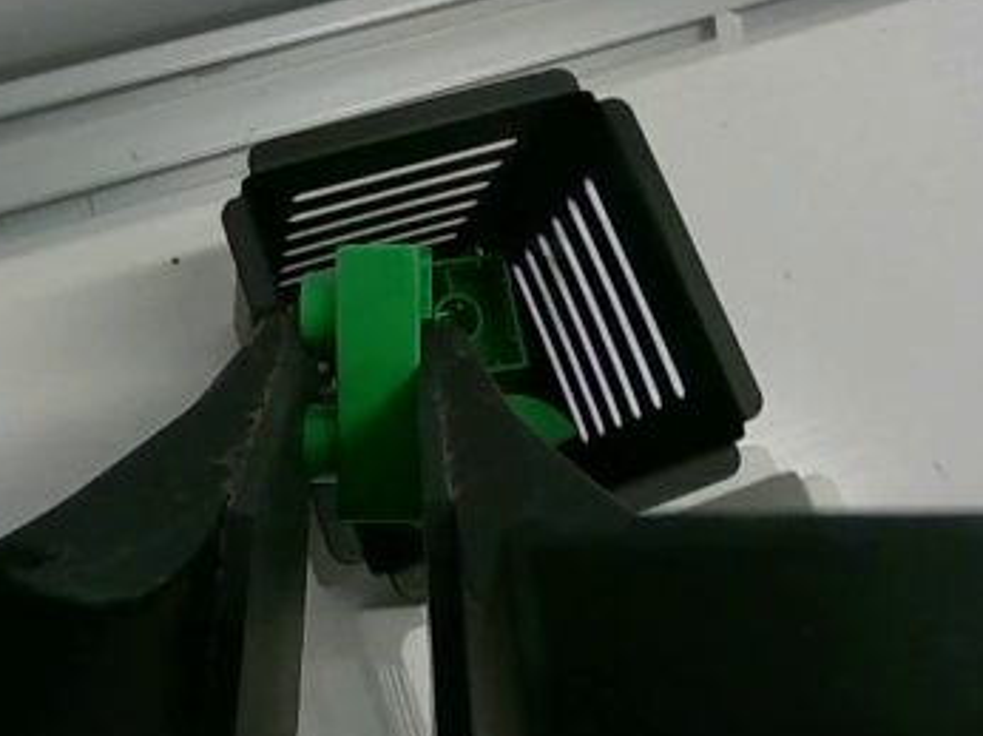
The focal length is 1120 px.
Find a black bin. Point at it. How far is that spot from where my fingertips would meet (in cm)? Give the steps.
Where the fingertips would meet: at (369, 351), depth ≈ 14.9 cm
Black bin: at (527, 169), depth ≈ 25.6 cm
Ahead = object depth - fingertip depth = 25.6 - 14.9 = 10.7 cm
Right of the fingertips ≈ 3.1 cm
Down from the fingertips ≈ -2.8 cm
Total distance = √(ahead² + right² + down²) = √(10.7² + 3.1² + (-2.8)²) = 11.5 cm
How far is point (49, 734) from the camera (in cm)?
4.7
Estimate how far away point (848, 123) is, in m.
0.362
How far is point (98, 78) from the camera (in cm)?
33.7
